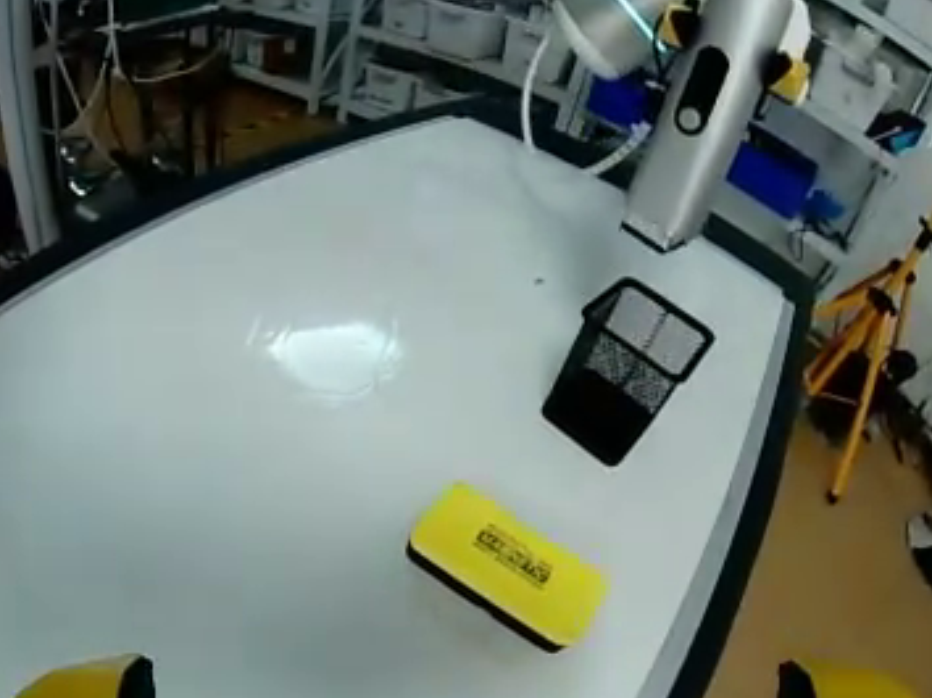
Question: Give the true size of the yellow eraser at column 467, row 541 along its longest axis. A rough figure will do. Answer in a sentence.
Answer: Lengthwise, the yellow eraser at column 467, row 541 comes in at around 11 cm.

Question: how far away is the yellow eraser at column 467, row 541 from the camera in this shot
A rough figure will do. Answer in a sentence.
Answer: The depth at the yellow eraser at column 467, row 541 is 30 cm.

